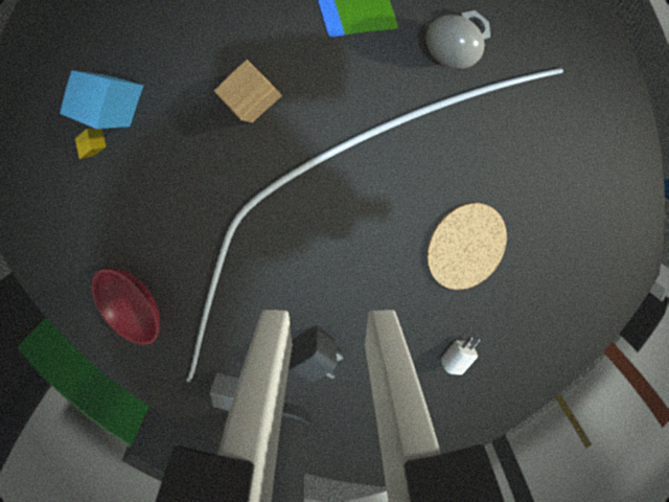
### What's the depth of the charger at pixel (314, 356) in this frame in centimeters?
21.3 centimeters

### What's the depth of the cube at pixel (247, 92) in this frame in centimeters?
13.5 centimeters

### What's the depth of the coaster at pixel (466, 246) in this frame in centimeters?
21.3 centimeters

### What's the depth of the ball at pixel (455, 41) in this frame in centimeters?
11.4 centimeters

### What's the depth of the point at (432, 138) in this frame in centimeters?
17.8 centimeters

